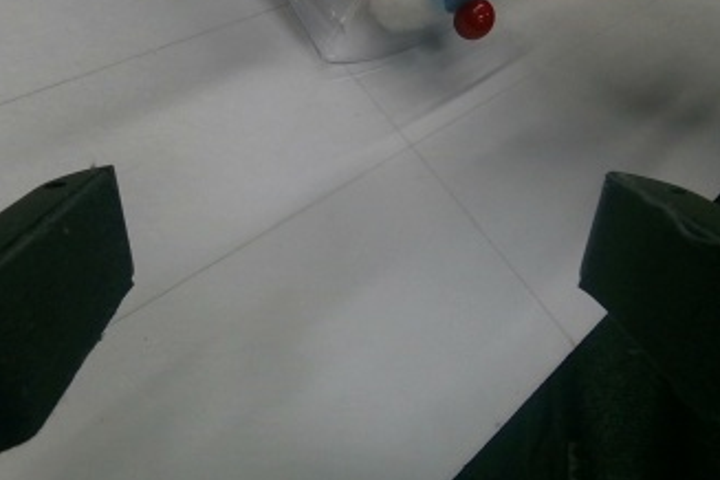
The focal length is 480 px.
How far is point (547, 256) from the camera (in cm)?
20.6
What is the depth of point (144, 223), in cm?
16.7
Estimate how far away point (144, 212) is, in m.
0.169
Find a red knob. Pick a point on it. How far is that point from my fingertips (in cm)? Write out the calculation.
Where the fingertips would meet: pixel (345, 210), depth ~ 10.8 cm
Red knob: pixel (474, 18), depth ~ 20.1 cm
Forward = object depth - fingertip depth = 20.1 - 10.8 = 9.3 cm
Right of the fingertips ~ 5.9 cm
Down from the fingertips ~ -8.5 cm
Distance = sqrt(forward**2 + right**2 + down**2) = sqrt(9.3**2 + 5.9**2 + (-8.5)**2) = 13.9 cm
